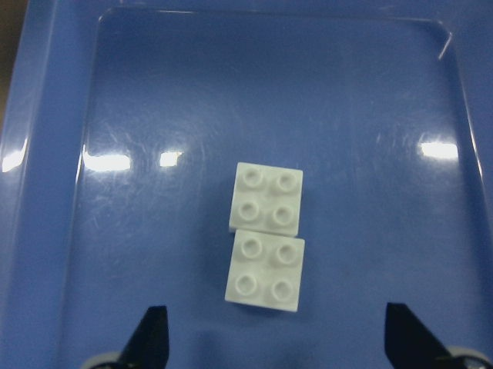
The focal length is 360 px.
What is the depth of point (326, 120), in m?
0.20
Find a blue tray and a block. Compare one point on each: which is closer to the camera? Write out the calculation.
Blue tray: at (363, 95), depth ≈ 20.7 cm
Block: at (264, 277), depth ≈ 15.8 cm
Depths: 15.8 < 20.7
Closer: block
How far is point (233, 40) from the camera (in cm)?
21.2
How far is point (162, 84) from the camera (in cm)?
20.1
